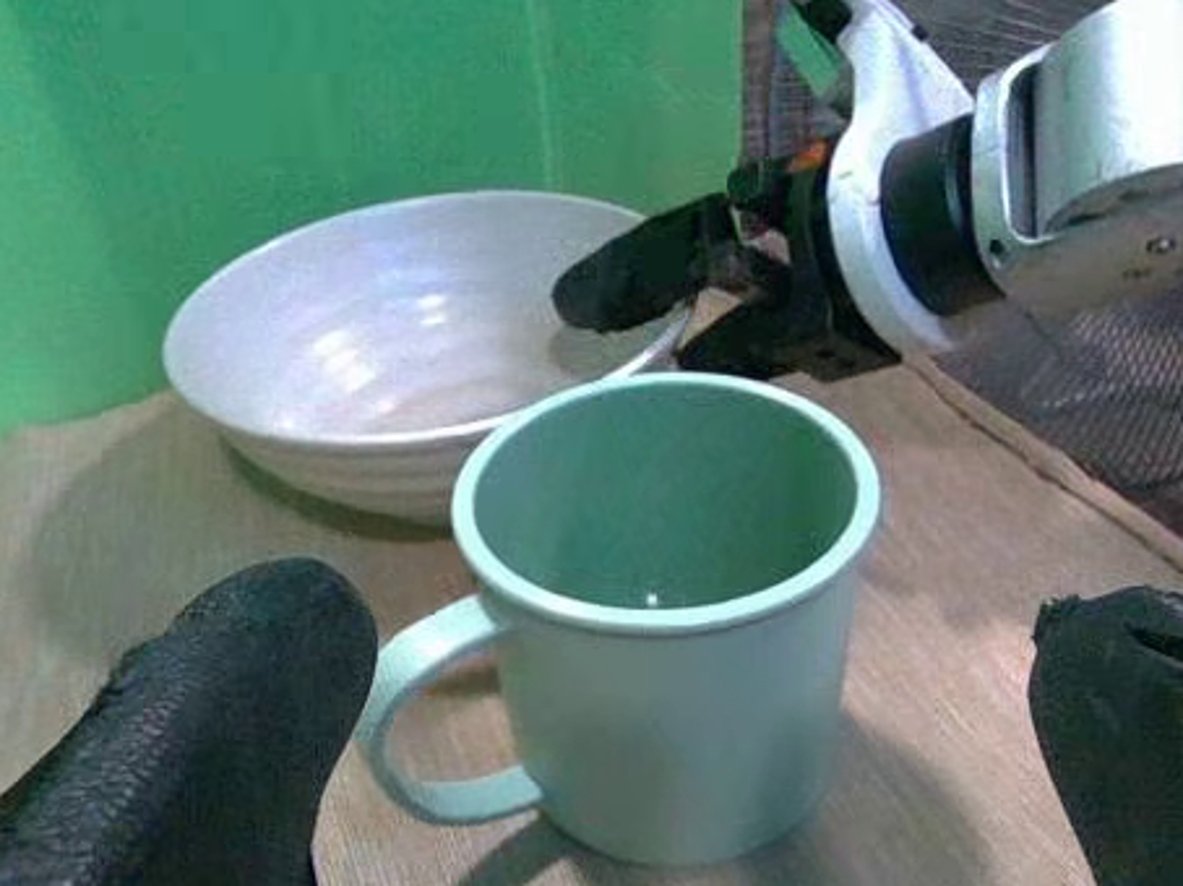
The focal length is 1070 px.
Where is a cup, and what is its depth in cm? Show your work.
Pixel: (663, 530)
Opposite edges: (578, 837), (668, 374)
Size in pixels = sqrt((668 - 578)^2 + (837 - 374)^2) = 472 px
True size: about 10.5 cm
Distance from the camera = focal length * true size / size in pixels = 1070 * 10.5 / 472 = 23.8 cm
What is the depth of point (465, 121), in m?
0.402
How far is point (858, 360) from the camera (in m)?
0.294
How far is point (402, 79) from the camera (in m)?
0.387
